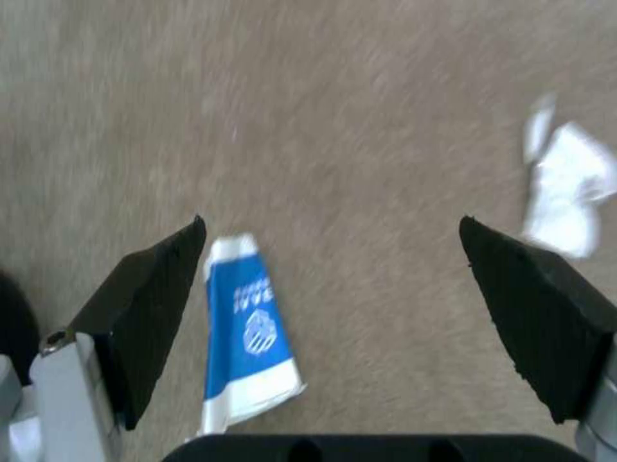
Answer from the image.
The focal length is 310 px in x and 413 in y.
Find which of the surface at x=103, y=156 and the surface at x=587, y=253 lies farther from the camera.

the surface at x=103, y=156

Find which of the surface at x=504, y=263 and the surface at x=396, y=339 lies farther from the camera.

the surface at x=396, y=339

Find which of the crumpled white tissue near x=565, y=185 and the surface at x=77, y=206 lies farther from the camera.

the surface at x=77, y=206

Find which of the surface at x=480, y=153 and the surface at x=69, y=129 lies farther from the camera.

the surface at x=69, y=129

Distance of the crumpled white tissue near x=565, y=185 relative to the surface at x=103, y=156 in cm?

My estimate is 47.5 centimeters.

